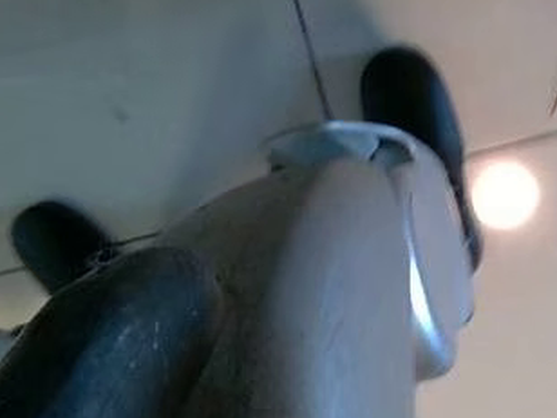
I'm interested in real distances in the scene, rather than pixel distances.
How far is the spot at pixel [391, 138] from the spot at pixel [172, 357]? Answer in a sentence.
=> In the real scene, the spot at pixel [391, 138] and the spot at pixel [172, 357] are separated by 0.223 m, point to point.
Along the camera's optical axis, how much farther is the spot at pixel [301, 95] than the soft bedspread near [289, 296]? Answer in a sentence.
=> I don't see the soft bedspread anywhere in the frame.
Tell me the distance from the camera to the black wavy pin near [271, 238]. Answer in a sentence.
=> I don't see any black wavy pin in this image.
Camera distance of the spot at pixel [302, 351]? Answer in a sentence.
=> From where the picture was taken, the spot at pixel [302, 351] is about 0.123 m away.
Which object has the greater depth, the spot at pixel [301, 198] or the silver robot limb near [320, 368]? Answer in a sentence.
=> Measured from the camera, the farther of the spot at pixel [301, 198] and the silver robot limb near [320, 368] is the spot at pixel [301, 198].
